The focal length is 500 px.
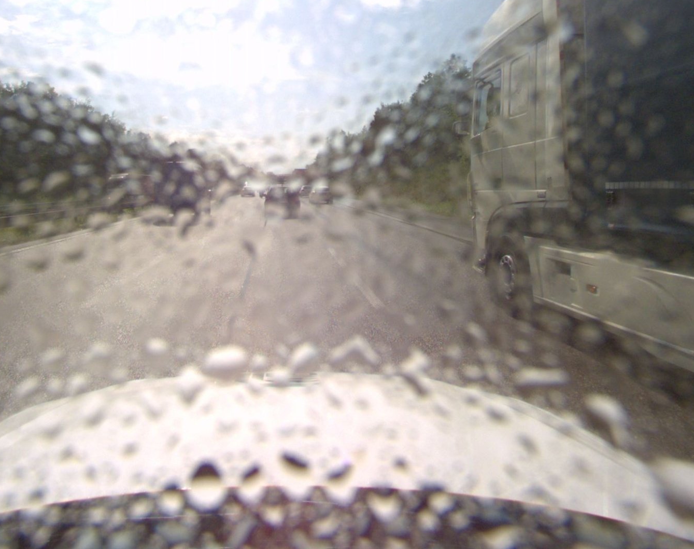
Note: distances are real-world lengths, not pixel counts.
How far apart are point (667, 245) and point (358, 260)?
232 inches

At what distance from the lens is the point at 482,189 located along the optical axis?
22.6 feet

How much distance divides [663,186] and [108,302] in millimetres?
5951

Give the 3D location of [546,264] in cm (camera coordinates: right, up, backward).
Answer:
(192, 13, -537)

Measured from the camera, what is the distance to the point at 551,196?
5.14 m

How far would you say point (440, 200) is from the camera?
35.9 m

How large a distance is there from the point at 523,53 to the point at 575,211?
194cm

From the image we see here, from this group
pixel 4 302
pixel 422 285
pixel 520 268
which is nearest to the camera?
pixel 520 268

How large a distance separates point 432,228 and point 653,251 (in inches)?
520

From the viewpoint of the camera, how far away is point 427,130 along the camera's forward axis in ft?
173

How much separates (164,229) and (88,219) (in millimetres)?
5175

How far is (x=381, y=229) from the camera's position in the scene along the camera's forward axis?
680 inches

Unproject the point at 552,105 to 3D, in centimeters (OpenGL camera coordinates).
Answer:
(197, 163, -502)

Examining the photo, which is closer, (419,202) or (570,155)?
(570,155)

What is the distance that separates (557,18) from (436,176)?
36.7m

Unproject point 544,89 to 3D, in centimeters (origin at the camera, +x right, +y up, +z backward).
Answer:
(196, 184, -514)

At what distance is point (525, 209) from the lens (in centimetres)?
563

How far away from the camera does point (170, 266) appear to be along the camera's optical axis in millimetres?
8926

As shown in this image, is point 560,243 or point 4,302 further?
point 4,302

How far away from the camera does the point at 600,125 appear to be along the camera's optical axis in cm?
474

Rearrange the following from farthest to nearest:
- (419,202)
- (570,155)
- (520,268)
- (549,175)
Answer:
(419,202)
(520,268)
(549,175)
(570,155)

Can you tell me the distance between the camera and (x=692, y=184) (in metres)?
3.52

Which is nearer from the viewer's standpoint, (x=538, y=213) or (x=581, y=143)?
(x=581, y=143)
